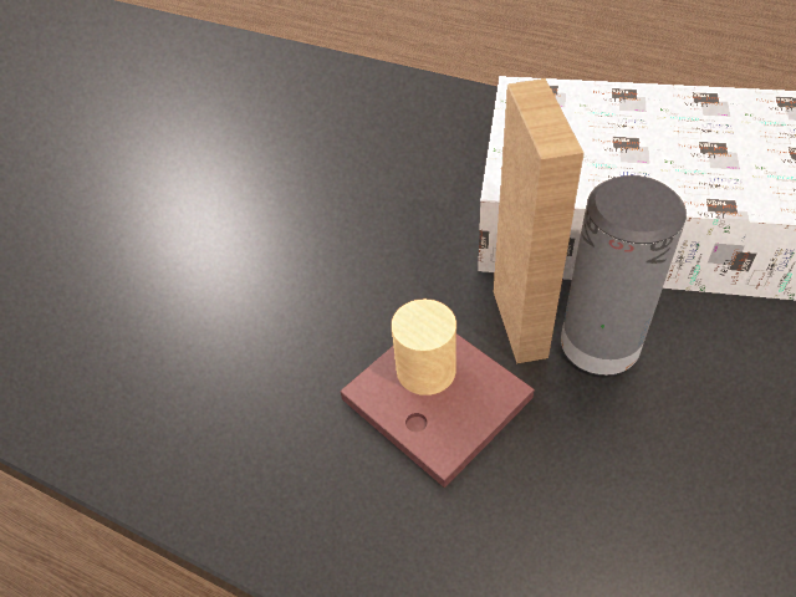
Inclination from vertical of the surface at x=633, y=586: 90 deg
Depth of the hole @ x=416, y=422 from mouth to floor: 0.005 m
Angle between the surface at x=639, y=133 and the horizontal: 0 deg
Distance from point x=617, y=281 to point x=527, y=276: 0.050 m
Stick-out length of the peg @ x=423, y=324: 0.050 m
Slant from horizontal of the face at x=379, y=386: 0 deg
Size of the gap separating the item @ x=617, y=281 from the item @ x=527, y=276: 0.011 m
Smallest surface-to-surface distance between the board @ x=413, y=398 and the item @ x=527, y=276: 0.014 m
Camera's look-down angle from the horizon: 50 deg
